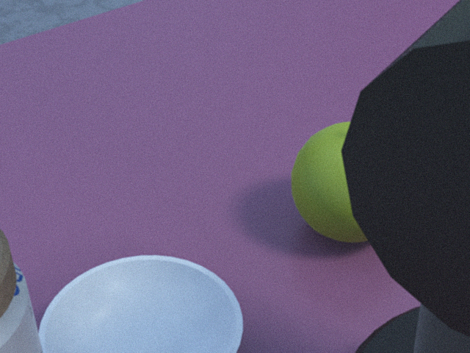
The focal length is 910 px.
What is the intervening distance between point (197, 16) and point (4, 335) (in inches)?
17.34

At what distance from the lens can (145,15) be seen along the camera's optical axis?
0.69 meters

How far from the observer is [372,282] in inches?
18.24

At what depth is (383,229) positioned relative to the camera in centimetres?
26.5

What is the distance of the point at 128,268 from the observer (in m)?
0.45

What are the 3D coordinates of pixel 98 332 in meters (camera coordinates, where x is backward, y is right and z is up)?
(-0.435, -0.065, -0.075)

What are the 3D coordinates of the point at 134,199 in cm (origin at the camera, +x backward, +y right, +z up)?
(-51.9, -5.7, -1.3)

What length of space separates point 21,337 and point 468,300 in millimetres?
138

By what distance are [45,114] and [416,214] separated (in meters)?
0.38

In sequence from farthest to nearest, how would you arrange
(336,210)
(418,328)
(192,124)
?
(192,124)
(336,210)
(418,328)

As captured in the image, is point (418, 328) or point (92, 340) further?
point (92, 340)

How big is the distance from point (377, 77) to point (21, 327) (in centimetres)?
13.7

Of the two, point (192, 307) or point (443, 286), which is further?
point (192, 307)

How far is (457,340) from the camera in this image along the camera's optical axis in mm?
299

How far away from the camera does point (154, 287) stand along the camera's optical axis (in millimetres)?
448

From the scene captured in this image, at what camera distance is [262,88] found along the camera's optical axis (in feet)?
1.99

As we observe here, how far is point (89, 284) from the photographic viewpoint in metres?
0.44

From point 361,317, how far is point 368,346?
60mm

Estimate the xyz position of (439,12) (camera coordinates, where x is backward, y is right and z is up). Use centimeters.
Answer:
(-67.9, 15.3, 12.2)

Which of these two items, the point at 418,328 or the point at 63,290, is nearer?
the point at 418,328

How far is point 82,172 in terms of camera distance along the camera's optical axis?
540mm

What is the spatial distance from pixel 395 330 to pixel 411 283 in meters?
0.13

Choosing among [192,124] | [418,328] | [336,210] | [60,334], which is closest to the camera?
[418,328]
